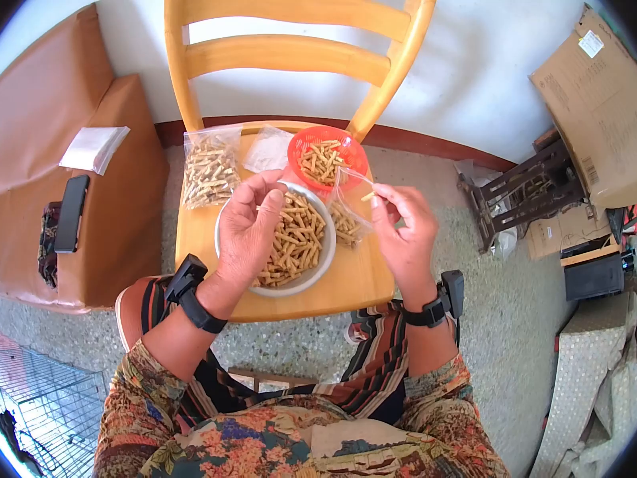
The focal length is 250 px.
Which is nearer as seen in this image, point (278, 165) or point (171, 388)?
point (171, 388)

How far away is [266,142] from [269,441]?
0.541 m

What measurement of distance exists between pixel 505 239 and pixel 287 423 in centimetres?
142.2

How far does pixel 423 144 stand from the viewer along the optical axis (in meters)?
1.071

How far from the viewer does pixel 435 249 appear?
1026mm

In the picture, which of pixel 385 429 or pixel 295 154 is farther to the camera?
pixel 295 154

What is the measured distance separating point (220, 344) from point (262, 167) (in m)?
0.602

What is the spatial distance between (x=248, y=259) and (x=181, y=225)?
24.4cm

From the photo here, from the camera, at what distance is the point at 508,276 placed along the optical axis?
1124 millimetres

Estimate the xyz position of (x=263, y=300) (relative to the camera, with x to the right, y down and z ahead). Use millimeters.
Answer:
(-95, 107, 410)

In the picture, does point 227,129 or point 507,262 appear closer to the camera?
point 227,129

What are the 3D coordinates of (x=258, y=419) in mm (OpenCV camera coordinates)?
(-79, 243, 256)

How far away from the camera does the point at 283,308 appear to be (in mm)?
418

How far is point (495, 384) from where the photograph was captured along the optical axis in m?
0.925

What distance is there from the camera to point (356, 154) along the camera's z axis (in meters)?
0.507

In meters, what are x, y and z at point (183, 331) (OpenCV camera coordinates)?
(-0.156, 0.107, 0.237)

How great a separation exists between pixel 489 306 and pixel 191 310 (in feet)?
4.393

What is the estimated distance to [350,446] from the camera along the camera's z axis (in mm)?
206

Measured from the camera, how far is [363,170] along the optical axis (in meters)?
0.484

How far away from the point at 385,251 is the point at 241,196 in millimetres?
181

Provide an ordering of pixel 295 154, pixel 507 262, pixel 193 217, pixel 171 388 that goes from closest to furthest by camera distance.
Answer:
1. pixel 171 388
2. pixel 193 217
3. pixel 295 154
4. pixel 507 262

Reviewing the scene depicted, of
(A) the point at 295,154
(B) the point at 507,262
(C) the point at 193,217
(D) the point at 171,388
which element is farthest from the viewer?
(B) the point at 507,262

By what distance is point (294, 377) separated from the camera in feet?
2.454
